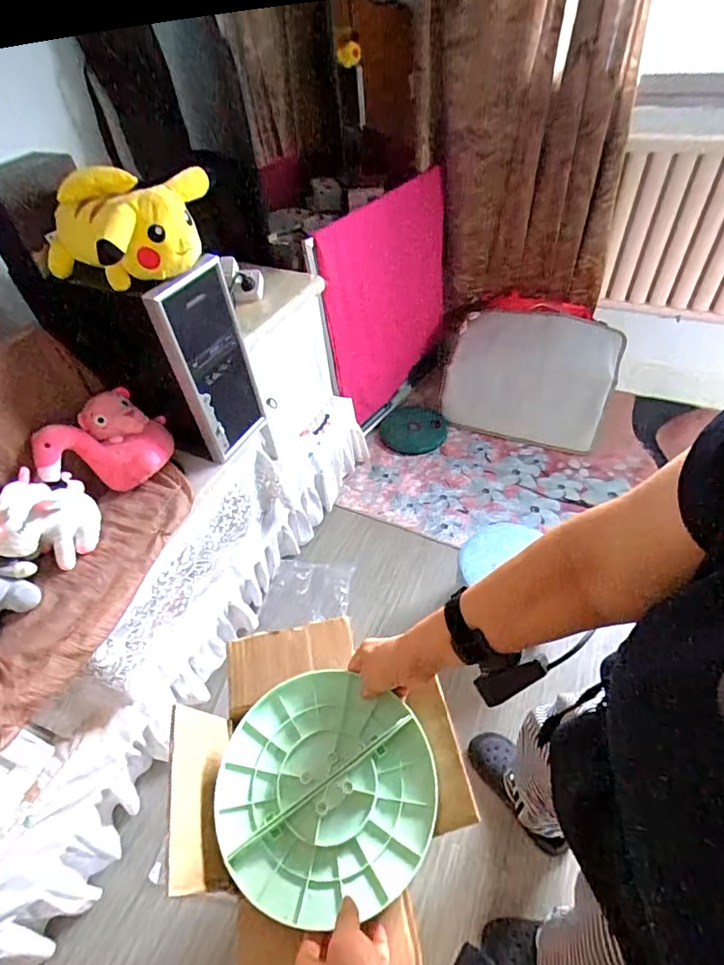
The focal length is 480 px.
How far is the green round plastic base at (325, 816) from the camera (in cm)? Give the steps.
Edge pixels: (325, 671), (325, 933)
Actual span ≈ 27.8 cm
Span in pixels = 933 - 671 = 262 px
Depth = focal length · actual span / span in pixels = 480 · 27.8 / 262 = 50.9 cm
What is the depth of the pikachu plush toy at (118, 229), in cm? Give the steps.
Edge pixels: (47, 236), (199, 236)
Actual span ≈ 27.4 cm
Span in pixels = 199 - 47 = 152 px
Depth = focal length · actual span / span in pixels = 480 · 27.4 / 152 = 86.5 cm
